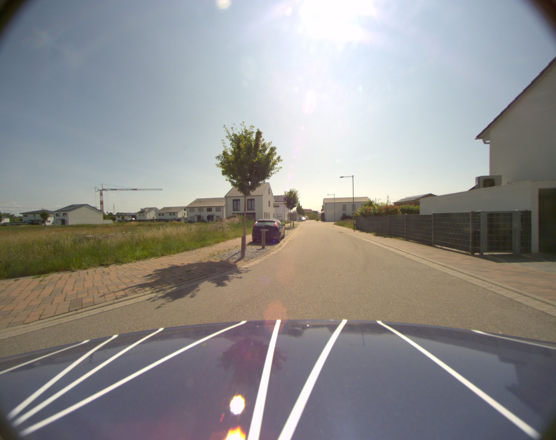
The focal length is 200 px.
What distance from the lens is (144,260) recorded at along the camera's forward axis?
7.48 meters

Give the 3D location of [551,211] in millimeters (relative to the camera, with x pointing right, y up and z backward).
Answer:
(9047, 355, -6475)

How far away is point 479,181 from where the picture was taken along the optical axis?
10.0m

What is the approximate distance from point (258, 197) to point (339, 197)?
36983mm

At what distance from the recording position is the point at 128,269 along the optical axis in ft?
21.6

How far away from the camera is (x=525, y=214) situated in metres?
6.36

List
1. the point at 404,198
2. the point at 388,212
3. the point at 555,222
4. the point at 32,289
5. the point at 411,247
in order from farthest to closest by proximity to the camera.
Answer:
the point at 404,198
the point at 388,212
the point at 411,247
the point at 555,222
the point at 32,289

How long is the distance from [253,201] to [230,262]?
3624 centimetres

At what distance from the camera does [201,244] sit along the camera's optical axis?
10.5 m

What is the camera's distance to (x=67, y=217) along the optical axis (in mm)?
79467

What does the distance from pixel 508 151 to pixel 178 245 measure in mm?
17521

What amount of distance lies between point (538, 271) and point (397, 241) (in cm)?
650

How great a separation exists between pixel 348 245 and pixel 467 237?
5.14 metres

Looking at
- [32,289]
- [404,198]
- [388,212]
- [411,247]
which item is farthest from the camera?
[404,198]

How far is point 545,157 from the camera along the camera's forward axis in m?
8.38

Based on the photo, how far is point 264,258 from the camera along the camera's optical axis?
835cm

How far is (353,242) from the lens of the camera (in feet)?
40.9

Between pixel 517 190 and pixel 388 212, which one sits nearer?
pixel 517 190

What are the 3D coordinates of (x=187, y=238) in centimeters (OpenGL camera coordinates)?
(-525, -94, -1122)

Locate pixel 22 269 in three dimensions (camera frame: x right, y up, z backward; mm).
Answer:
(-7141, -1325, -5434)

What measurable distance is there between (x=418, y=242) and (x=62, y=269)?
564 inches

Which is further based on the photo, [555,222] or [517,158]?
[517,158]

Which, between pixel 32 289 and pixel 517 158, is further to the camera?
pixel 517 158
